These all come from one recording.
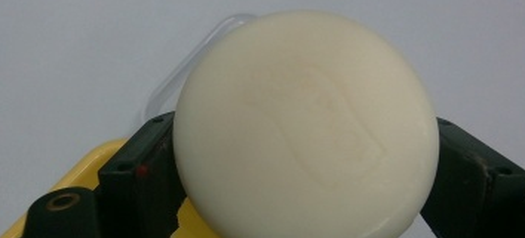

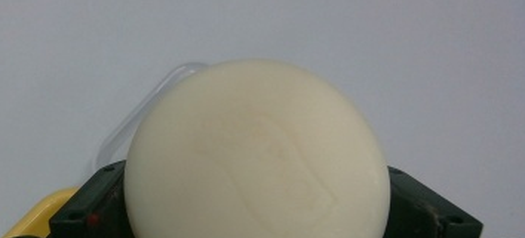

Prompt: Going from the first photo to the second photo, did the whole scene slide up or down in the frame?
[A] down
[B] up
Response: [A] down

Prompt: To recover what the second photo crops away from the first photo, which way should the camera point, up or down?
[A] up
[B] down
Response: [B] down

